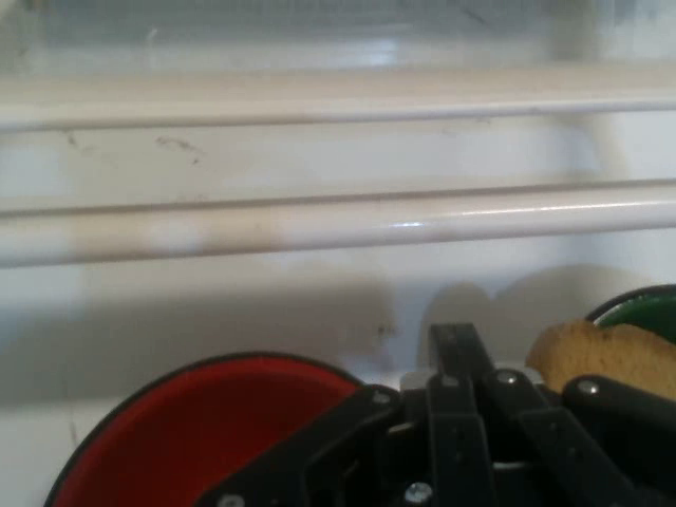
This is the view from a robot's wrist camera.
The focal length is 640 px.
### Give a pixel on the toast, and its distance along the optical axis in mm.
602,354, 266 millimetres

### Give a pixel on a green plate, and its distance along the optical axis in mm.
651,305, 301 millimetres

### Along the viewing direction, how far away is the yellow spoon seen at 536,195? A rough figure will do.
The camera can't see the yellow spoon from here.

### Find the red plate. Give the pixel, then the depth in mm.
211,421, 282 millimetres

